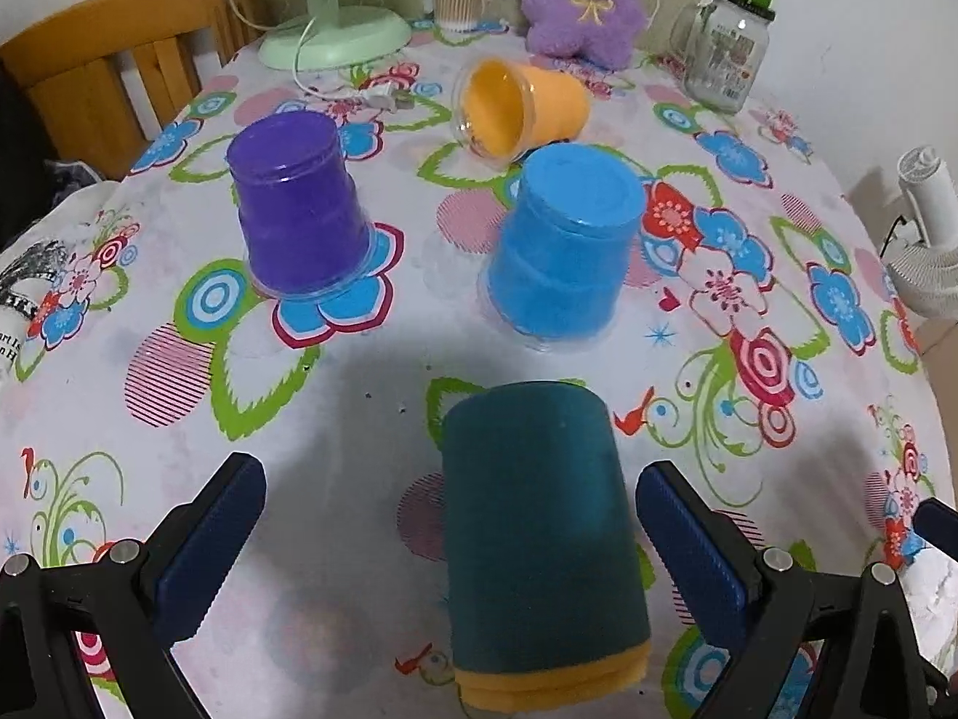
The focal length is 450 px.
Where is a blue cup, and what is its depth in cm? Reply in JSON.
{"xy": [558, 266], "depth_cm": 17.5}
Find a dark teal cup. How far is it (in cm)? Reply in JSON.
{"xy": [546, 597], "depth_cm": 10.8}
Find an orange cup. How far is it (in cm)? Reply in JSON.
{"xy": [509, 108], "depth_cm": 29.2}
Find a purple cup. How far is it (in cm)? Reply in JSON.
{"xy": [299, 214], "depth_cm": 18.9}
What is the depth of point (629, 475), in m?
0.182
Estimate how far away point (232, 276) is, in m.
0.235
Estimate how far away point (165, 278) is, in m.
0.233
